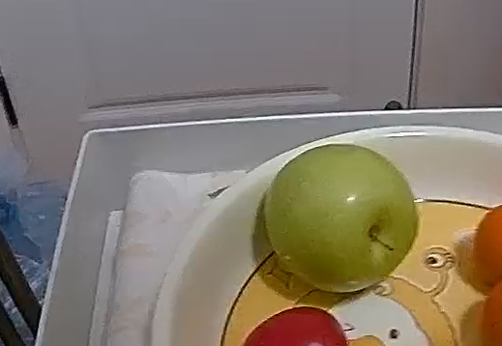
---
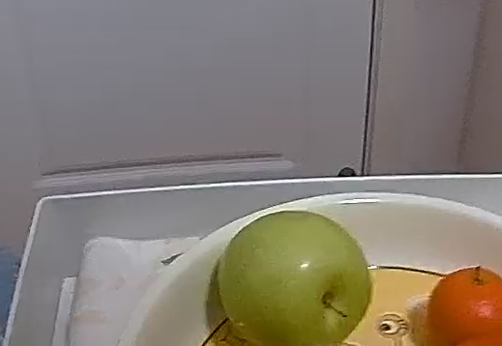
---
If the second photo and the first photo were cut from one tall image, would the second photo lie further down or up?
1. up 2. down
1.

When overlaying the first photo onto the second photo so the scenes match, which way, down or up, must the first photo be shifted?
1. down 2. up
1.

